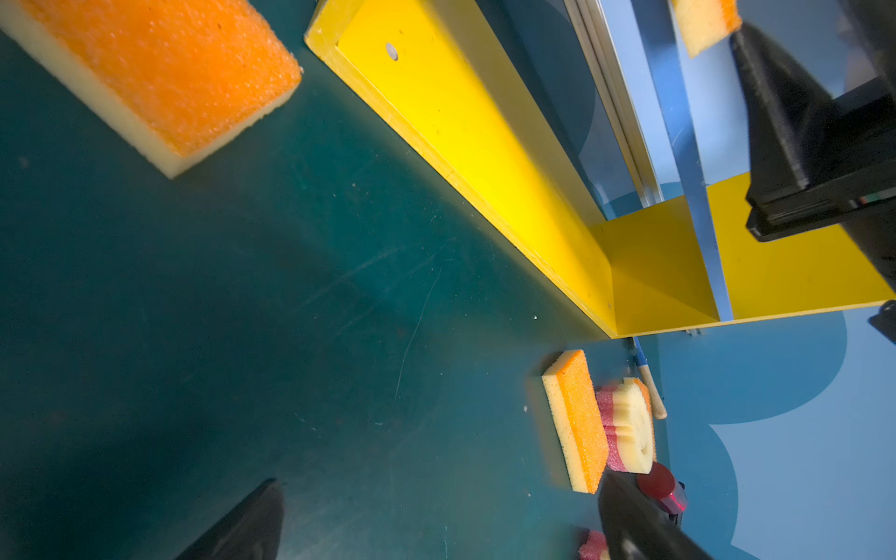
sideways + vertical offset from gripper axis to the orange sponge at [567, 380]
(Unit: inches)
It's 4.9 in to the right and 3.9 in down in the gripper's frame.
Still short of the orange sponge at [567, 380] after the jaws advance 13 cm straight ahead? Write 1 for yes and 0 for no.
1
